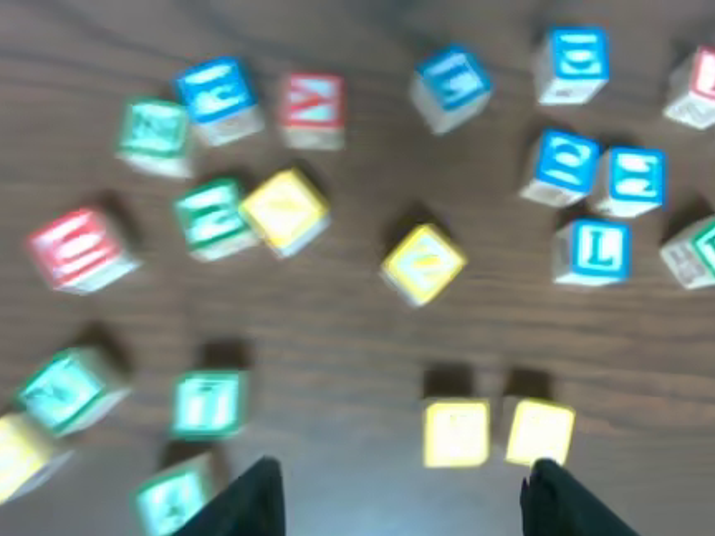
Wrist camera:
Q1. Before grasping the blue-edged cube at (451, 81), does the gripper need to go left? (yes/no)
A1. No

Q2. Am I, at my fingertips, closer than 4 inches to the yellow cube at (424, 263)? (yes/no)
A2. No

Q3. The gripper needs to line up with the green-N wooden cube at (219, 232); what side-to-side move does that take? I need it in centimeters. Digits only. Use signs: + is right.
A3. -9.0

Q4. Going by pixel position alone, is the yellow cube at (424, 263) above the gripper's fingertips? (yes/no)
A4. Yes

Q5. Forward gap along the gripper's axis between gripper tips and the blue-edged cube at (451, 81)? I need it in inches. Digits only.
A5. 9.4

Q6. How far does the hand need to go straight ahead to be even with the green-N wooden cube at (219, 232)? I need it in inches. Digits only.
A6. 7.3

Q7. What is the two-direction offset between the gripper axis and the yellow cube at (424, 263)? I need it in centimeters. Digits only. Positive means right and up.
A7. (1.2, -3.4)

